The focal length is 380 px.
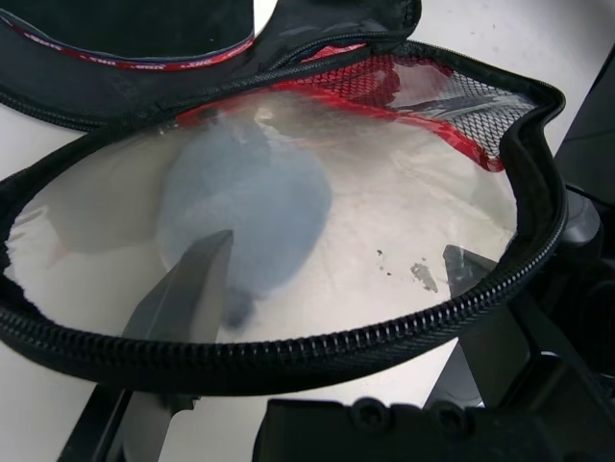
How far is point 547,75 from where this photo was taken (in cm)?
31.8

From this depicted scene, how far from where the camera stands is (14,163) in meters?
0.18

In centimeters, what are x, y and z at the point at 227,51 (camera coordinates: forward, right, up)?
(21.6, -4.6, 10.4)

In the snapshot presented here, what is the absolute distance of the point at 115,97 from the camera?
0.20 m

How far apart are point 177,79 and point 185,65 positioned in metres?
0.01

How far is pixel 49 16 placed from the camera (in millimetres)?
190

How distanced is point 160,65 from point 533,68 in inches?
11.59

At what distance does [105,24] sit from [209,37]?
0.176 ft

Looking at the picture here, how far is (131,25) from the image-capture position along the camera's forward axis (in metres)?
0.20

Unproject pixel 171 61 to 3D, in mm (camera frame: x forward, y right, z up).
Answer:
(207, -75, 94)

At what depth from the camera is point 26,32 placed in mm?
188

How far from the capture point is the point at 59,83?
19.1 cm

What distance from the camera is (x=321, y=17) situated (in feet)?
0.79

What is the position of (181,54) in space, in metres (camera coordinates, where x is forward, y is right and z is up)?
(0.208, -0.070, 0.099)

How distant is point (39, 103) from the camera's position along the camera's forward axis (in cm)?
18.8
